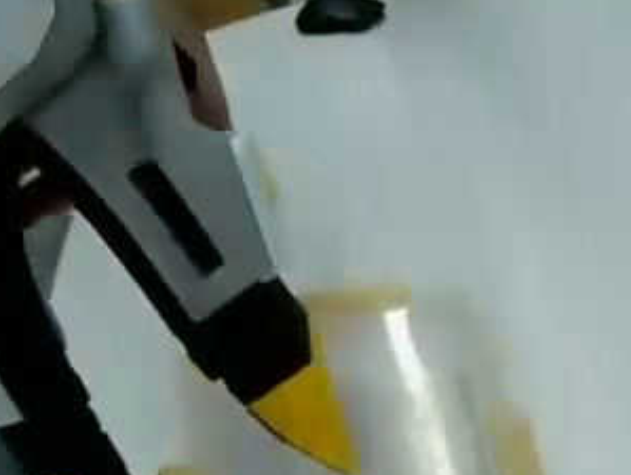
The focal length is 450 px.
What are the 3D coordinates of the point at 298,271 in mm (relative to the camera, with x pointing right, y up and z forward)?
(-10, -20, 271)

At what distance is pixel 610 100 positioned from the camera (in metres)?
0.301

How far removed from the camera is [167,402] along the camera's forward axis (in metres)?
0.247

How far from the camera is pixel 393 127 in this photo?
1.083 ft

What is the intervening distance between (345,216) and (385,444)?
0.475 feet

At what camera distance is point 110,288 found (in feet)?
1.044

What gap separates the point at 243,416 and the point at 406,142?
0.702 ft

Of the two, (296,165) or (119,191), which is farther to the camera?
(296,165)

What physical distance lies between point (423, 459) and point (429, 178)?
0.179 m

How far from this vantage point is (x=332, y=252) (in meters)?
0.273

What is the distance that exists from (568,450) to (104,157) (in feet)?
0.700

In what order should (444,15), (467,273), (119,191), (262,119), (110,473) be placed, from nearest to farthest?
(119,191) < (110,473) < (467,273) < (262,119) < (444,15)

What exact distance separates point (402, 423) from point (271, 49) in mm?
412

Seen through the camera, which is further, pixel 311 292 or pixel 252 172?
pixel 252 172

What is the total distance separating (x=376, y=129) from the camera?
1.092 ft

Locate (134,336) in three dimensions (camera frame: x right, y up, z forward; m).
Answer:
(-0.127, -0.060, 0.284)

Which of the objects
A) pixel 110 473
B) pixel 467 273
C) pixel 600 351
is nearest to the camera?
pixel 110 473

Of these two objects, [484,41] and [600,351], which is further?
[484,41]

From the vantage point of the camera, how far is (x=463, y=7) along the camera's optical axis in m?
0.444

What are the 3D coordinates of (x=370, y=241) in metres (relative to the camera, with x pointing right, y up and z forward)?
(0.033, -0.003, 0.270)

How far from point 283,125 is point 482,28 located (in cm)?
22.7

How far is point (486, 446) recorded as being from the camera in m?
0.181

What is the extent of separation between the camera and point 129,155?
8.2cm
